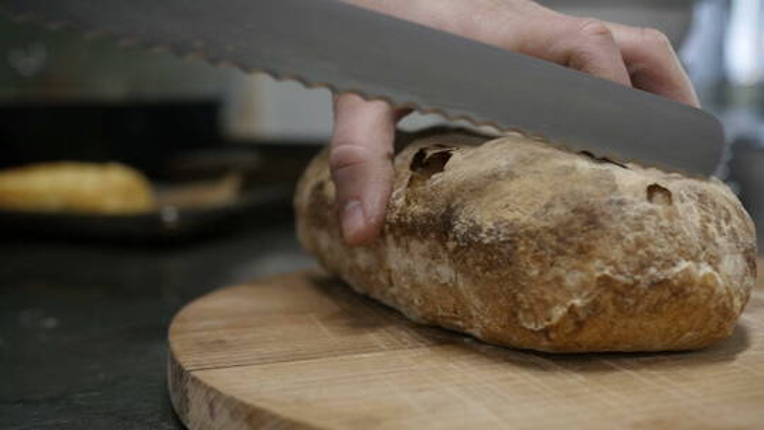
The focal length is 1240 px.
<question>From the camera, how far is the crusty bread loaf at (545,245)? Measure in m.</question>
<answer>It's about 0.558 metres away.</answer>
